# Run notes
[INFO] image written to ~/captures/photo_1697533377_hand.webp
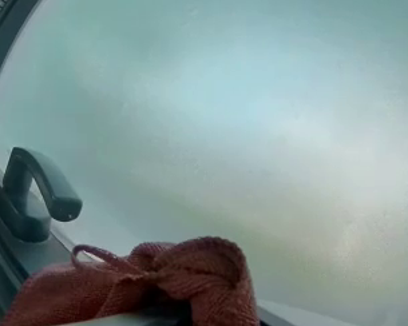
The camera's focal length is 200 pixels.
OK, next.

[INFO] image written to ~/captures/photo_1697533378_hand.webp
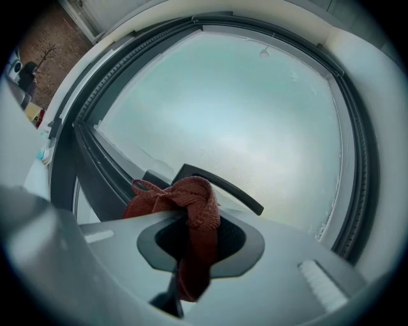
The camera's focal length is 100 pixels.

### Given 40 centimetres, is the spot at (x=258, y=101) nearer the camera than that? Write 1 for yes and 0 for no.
1

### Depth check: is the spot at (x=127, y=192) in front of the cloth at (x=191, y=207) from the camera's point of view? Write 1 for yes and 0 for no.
0

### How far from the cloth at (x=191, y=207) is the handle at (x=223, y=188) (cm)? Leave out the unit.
5.7

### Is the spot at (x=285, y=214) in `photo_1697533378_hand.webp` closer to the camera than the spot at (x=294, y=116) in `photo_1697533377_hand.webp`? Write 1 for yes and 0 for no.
0

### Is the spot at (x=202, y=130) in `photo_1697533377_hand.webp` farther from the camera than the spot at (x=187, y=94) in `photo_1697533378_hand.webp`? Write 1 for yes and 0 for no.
0

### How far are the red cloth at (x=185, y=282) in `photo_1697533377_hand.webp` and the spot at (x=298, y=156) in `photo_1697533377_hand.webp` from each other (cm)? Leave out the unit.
8.6

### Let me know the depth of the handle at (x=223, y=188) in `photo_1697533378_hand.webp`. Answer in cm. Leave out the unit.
11.9

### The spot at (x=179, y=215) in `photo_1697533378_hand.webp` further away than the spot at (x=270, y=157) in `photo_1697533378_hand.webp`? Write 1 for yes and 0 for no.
0

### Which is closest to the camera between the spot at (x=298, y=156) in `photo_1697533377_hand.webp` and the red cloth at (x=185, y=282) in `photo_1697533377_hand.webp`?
red cloth at (x=185, y=282) in `photo_1697533377_hand.webp`

